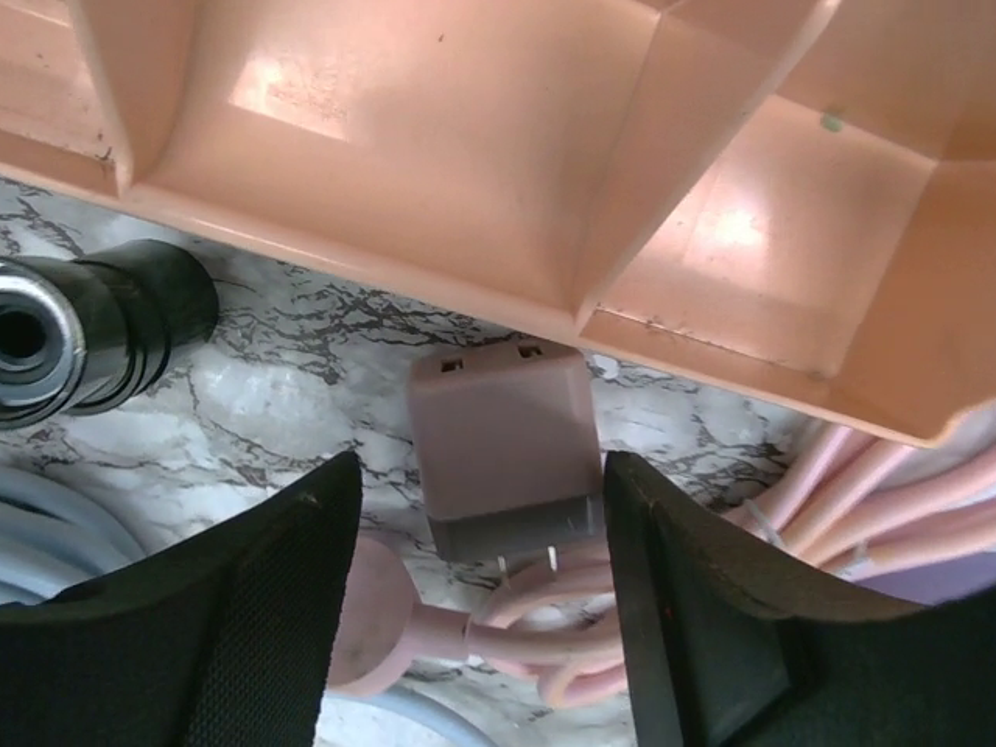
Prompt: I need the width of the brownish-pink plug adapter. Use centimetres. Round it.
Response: 4 centimeters

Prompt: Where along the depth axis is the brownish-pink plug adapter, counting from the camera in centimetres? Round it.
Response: 14 centimeters

